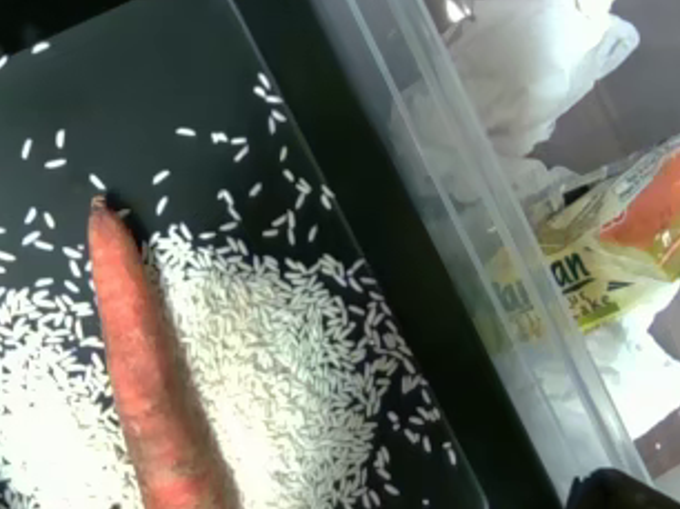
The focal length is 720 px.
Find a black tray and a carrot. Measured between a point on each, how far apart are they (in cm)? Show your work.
Black tray: pixel (167, 3), depth: about 26.5 cm
Carrot: pixel (183, 474), depth: about 24.0 cm
Offset across the image: about 16.6 cm
Depth offset = 26.5 - 24.0 = 2.5 cm
Distance = sqrt(offset across the image^2 + depth offset^2) = sqrt(16.6^2 + 2.5^2) = 16.8 cm
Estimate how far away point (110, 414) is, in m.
0.259
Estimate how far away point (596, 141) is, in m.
0.301
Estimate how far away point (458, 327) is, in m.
0.256
